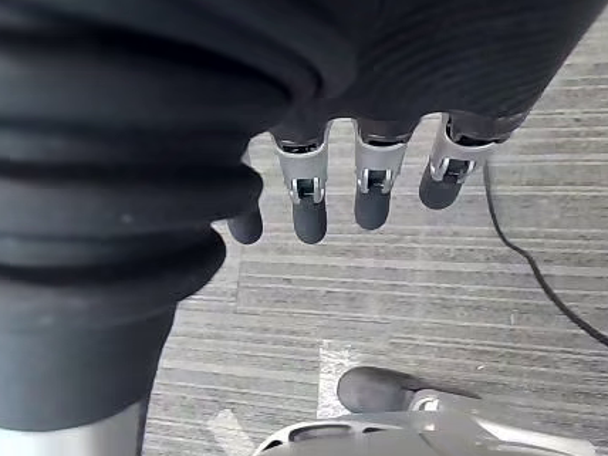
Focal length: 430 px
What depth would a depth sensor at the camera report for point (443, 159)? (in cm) 18.2 centimetres.
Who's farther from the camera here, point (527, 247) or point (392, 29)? Point (527, 247).
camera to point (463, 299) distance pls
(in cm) 59.2 centimetres.
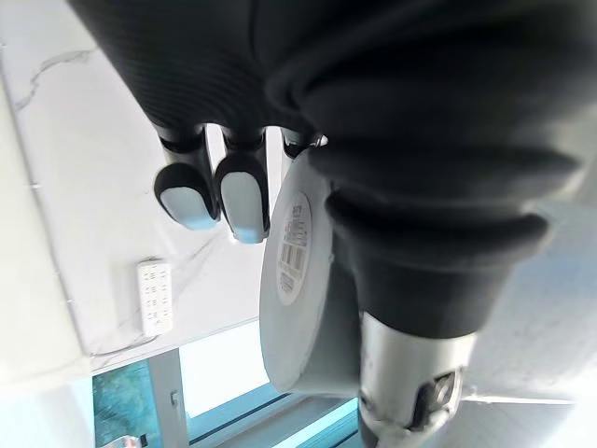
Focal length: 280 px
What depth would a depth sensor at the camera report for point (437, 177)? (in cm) 5.4 centimetres.
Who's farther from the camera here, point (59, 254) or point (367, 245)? Point (59, 254).
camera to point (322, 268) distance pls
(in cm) 8.4 centimetres.
